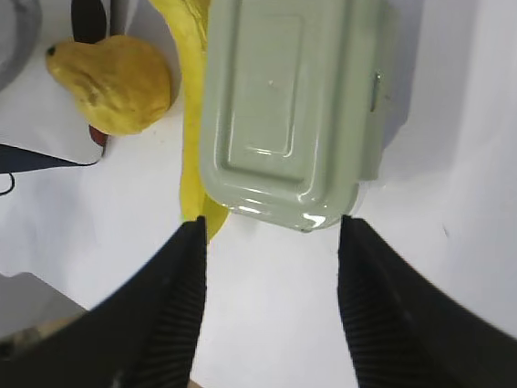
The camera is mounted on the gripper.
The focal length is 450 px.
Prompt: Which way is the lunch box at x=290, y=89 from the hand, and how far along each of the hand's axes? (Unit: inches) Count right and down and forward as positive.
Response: 0.5, -0.4, 4.6

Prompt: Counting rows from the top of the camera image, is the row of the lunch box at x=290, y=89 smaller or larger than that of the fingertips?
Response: smaller

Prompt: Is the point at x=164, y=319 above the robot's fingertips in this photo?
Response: no

